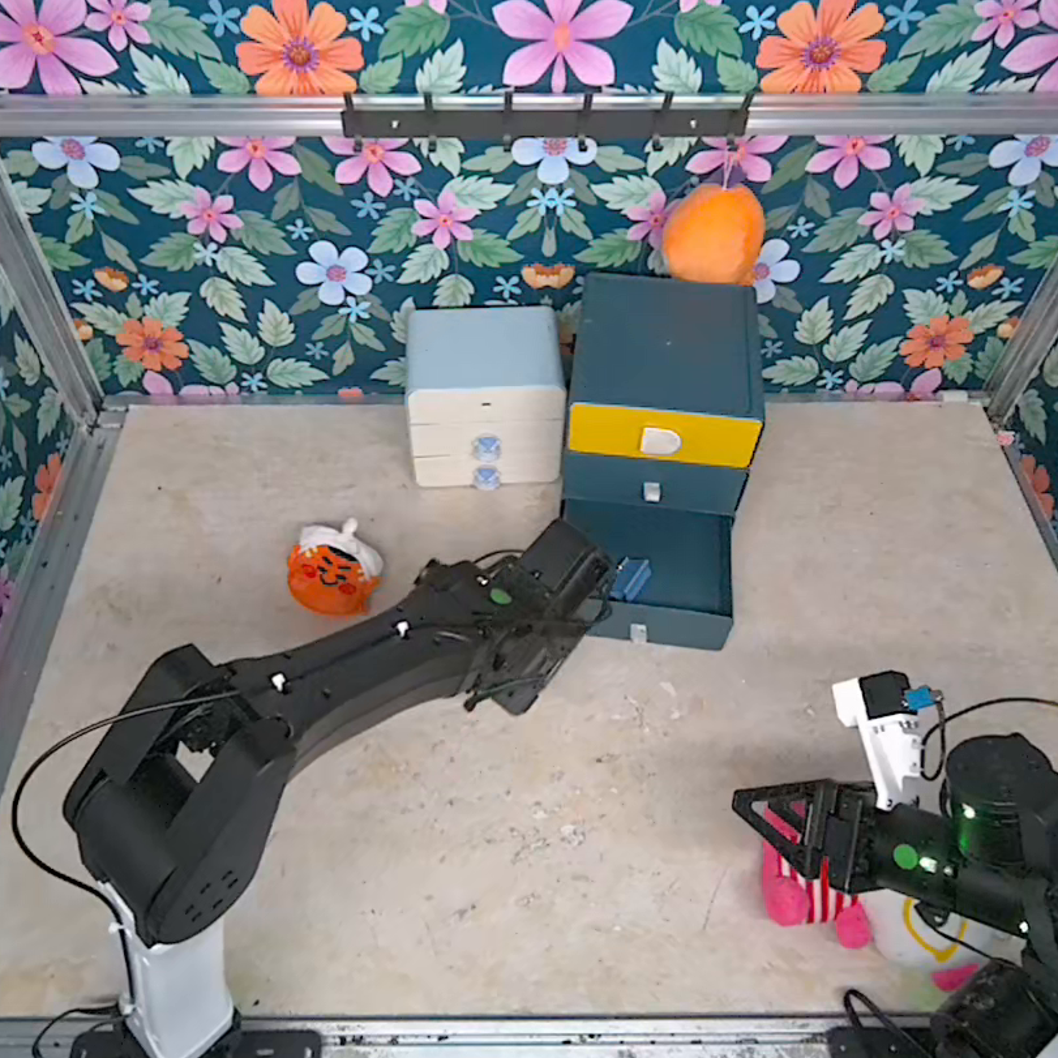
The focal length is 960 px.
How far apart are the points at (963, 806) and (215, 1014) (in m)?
0.494
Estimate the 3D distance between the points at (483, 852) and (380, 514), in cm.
42.0
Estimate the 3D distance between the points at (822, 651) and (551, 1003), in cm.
44.5
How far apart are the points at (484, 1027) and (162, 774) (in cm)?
43.4
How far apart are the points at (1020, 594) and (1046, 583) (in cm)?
3.9
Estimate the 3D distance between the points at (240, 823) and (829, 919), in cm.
55.9
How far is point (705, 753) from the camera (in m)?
0.932
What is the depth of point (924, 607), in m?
1.041
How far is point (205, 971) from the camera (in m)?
0.597
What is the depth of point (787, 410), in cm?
123.7
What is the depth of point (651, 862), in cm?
86.4
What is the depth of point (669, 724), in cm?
94.9
